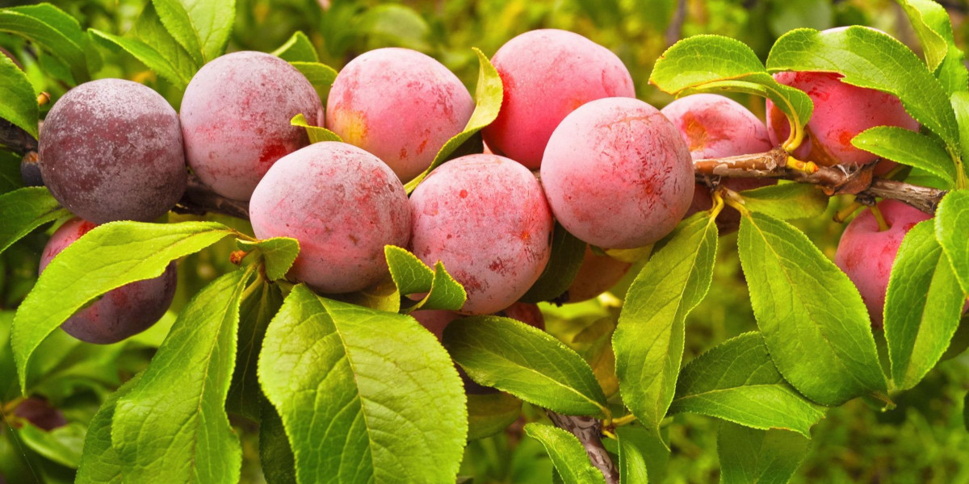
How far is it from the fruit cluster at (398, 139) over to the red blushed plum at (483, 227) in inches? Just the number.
1.9
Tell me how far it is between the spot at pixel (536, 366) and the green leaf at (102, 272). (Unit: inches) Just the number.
5.0
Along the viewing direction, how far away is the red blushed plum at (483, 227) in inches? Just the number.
10.9
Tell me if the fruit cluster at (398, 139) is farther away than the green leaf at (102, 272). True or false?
True.
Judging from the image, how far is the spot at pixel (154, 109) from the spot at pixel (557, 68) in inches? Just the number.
5.0
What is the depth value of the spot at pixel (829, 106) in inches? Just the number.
11.9
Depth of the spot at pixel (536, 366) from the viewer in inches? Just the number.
11.6
